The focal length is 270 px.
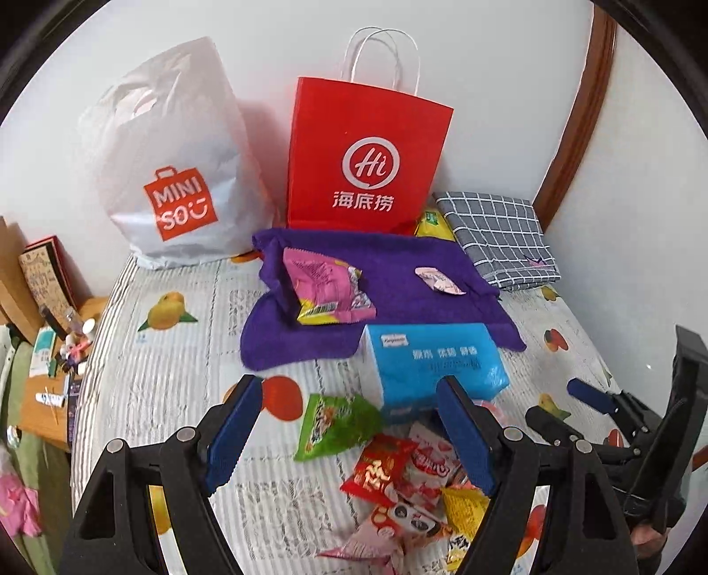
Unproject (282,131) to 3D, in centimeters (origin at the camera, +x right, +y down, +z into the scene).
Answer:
(-11.1, -29.4, 37.8)

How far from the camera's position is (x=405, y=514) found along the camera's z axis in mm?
165

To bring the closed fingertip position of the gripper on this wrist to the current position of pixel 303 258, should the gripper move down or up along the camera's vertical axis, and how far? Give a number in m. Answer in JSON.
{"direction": "up", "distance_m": 0.094}

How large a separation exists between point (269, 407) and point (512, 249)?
1.863 feet

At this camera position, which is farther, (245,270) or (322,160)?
(245,270)

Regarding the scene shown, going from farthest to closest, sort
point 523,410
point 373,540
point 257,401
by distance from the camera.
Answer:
point 523,410 → point 373,540 → point 257,401

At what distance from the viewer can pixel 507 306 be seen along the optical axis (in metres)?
0.436

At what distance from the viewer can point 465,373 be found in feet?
0.817

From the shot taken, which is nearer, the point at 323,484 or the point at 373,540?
the point at 373,540

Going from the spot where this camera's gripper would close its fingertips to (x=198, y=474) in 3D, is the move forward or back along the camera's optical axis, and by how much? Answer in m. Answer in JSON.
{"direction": "back", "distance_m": 0.074}

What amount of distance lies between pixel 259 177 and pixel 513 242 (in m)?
0.545

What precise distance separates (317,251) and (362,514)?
0.363 metres

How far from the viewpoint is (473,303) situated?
411 mm

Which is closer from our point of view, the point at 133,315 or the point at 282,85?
the point at 133,315

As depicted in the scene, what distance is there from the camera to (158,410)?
0.711ft

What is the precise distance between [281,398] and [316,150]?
1.028ft

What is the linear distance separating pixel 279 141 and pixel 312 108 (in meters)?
0.137

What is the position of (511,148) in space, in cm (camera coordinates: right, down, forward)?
(38.9, -37.7, 48.0)

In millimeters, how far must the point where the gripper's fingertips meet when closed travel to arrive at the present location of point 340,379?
165

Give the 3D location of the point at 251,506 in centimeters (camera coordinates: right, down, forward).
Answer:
(-8.5, 17.4, 18.0)

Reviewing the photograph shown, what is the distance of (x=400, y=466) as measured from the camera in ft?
0.668

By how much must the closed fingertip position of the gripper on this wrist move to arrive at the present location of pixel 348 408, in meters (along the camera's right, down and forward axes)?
(0.000, 0.049, 0.082)

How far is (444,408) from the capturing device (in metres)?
0.103

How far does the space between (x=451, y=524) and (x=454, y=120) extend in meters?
0.625

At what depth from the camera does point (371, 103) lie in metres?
0.285

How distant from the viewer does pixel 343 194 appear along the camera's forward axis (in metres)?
0.387

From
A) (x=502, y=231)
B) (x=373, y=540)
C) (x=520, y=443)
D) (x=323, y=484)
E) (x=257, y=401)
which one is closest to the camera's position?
(x=520, y=443)
